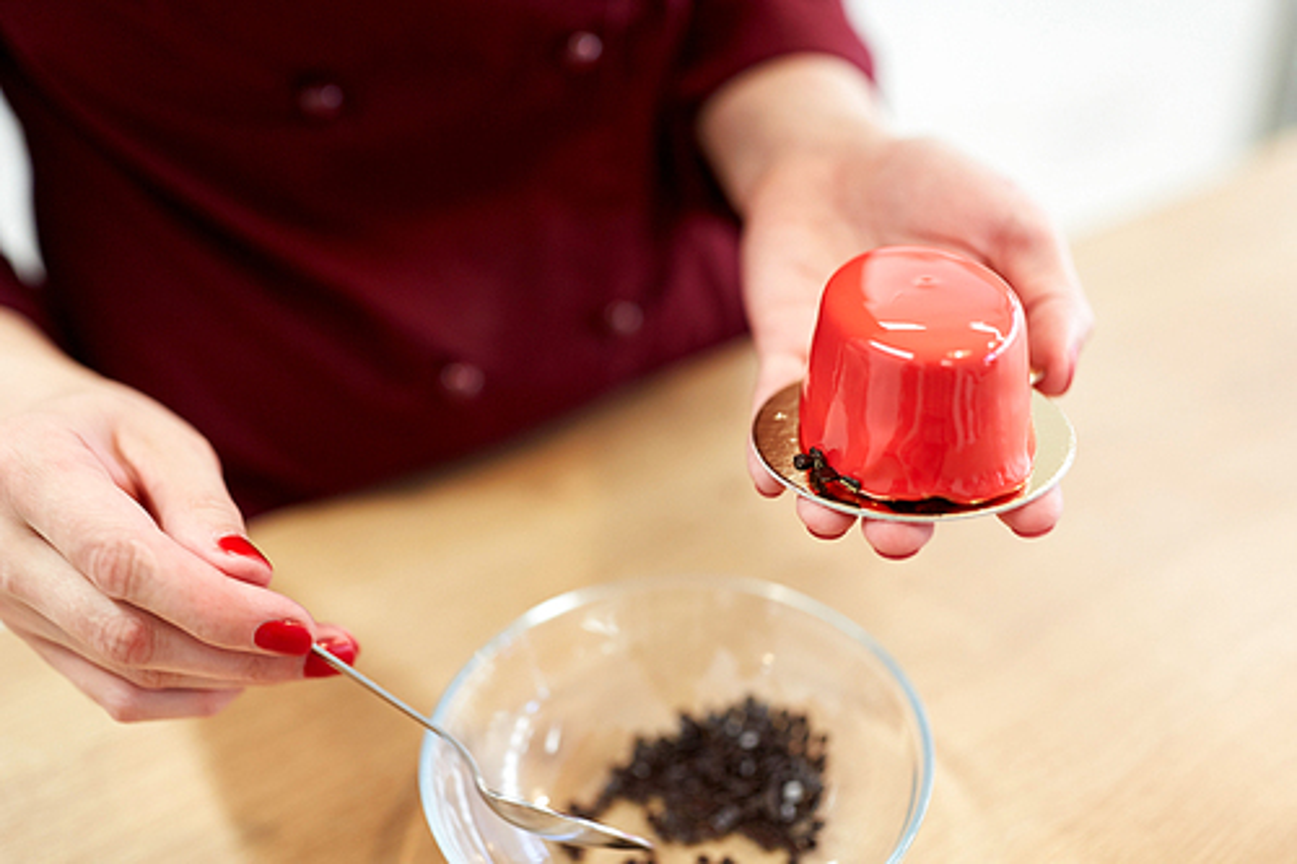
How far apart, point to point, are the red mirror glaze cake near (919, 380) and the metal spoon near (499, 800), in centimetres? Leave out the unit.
15.3
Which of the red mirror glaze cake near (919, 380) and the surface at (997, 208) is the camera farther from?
surface at (997, 208)
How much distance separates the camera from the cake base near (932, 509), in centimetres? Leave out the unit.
38.7
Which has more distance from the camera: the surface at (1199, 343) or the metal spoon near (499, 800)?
surface at (1199, 343)
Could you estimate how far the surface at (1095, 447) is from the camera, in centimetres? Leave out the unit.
54.3
